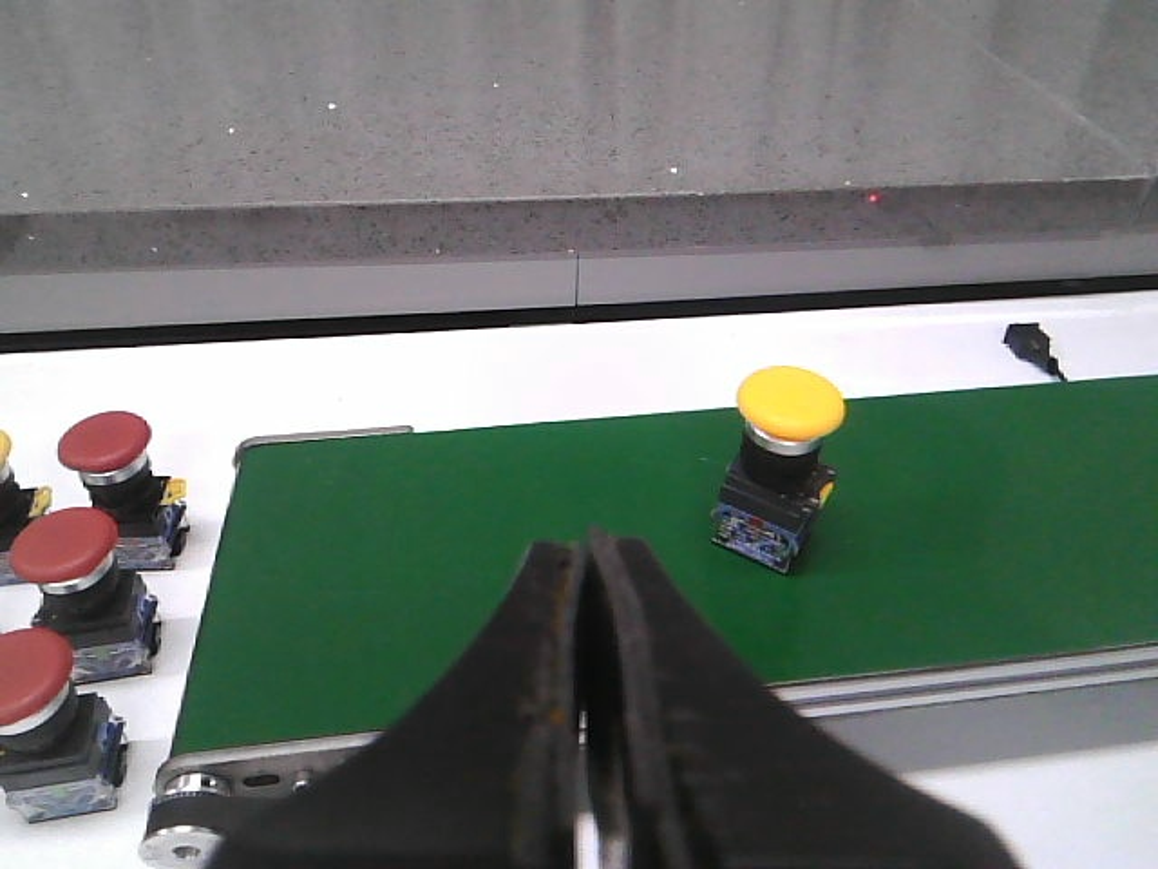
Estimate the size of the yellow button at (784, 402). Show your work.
Actual span ≈ 3.6 cm
Endpoints: (738, 393), (844, 414)
Span in the image = √((844 − 738)² + (414 − 393)²) = 108 px
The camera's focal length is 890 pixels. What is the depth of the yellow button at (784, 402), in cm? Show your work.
Distance = focal length × actual span / span in the image = 890 × 3.6 / 108 = 29.7 cm
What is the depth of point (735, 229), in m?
0.563
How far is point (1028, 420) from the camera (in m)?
0.421
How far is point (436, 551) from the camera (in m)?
0.355
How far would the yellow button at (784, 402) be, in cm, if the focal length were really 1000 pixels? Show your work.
Distance = focal length × actual span / span in the image = 1000 × 3.6 / 108 = 33.3 cm
